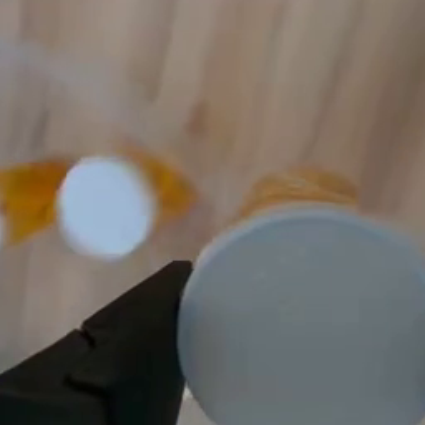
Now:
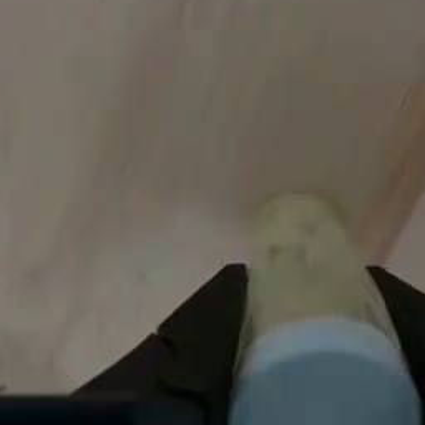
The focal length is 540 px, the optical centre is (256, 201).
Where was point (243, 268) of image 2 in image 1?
on the gripper
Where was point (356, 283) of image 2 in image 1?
on the gripper
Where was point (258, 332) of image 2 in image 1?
moved
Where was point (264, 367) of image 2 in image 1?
moved
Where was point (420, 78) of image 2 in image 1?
out of view
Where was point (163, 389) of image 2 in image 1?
on the gripper
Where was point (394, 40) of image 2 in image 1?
out of view
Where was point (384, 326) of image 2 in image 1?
on the gripper
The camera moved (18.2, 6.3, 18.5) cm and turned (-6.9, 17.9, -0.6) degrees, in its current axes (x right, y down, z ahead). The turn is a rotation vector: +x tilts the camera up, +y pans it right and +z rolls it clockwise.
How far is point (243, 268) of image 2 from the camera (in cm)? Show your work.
Same point in image 1: it moves with the camera, so can't triangulate
Depth by eye: about 10.6 cm
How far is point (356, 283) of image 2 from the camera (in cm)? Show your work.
Same point in image 1: it moves with the camera, so can't triangulate
Depth by eye: about 8.8 cm
